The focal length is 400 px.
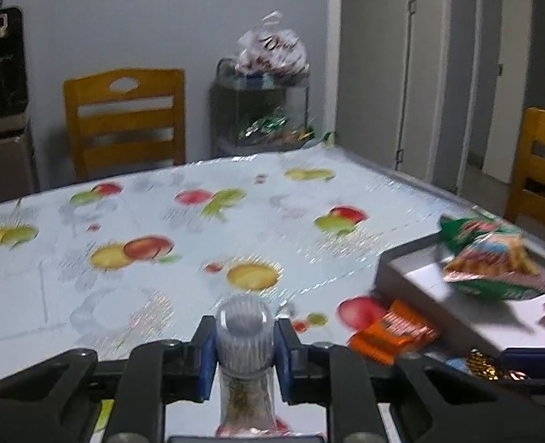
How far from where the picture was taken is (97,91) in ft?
3.921

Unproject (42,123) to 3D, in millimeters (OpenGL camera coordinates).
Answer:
(-823, 358, -1248)

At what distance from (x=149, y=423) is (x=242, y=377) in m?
0.071

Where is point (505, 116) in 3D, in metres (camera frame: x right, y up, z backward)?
(2.002, 0.894, -2.930)

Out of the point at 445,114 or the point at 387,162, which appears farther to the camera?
the point at 387,162

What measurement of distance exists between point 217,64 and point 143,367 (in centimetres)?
157.2

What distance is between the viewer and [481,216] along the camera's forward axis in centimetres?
51.9

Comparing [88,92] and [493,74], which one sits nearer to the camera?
[88,92]

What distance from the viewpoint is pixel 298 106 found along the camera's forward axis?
158.4 cm

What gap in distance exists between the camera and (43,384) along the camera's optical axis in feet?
0.248

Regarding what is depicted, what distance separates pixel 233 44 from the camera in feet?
4.922

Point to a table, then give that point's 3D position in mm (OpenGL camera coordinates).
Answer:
(31, 280), at (-268, -66, -386)

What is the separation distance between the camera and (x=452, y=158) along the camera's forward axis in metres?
2.544

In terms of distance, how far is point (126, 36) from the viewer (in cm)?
128.1

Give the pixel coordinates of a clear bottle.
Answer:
(244, 340)

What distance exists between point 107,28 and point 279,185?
40.95 inches

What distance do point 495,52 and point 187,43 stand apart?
8.689ft

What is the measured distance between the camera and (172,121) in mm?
1336

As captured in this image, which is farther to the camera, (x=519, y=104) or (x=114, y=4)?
(x=519, y=104)
